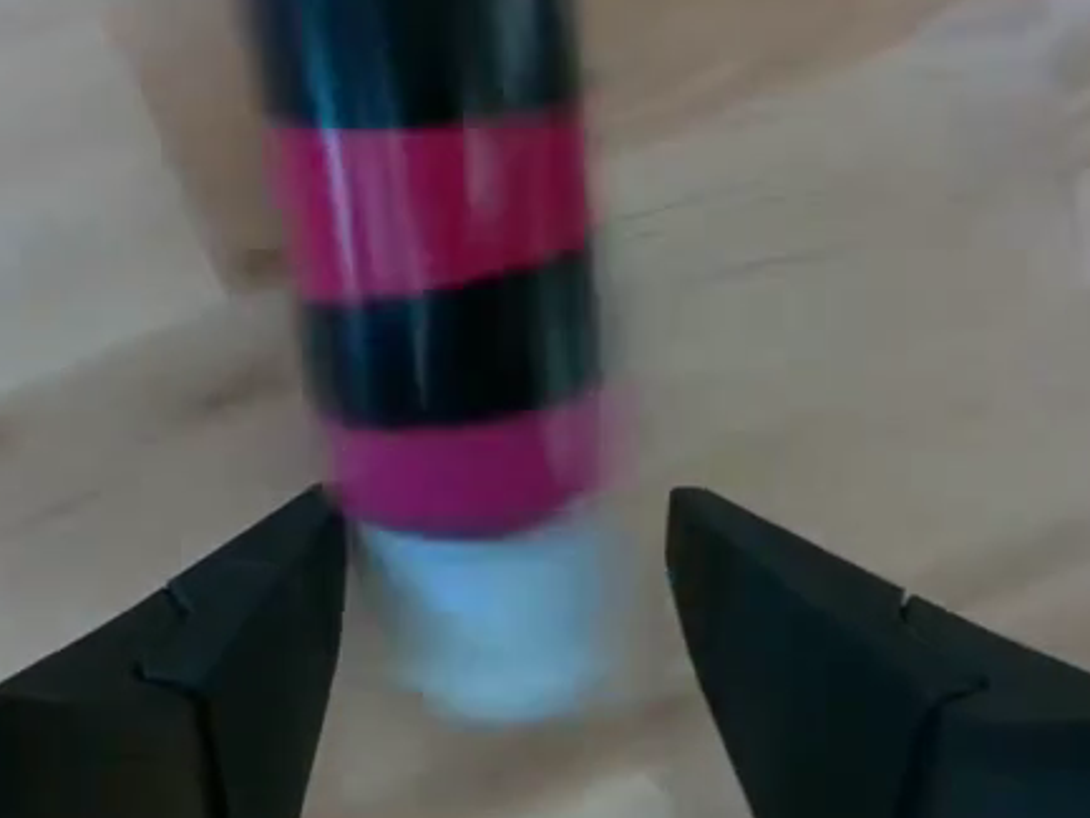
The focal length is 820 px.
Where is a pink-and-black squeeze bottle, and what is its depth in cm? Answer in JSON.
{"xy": [414, 16], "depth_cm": 7.8}
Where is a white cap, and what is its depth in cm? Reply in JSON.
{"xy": [499, 602], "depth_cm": 10.1}
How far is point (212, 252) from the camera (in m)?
0.10
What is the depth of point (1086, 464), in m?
0.13
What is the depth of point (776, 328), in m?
0.12
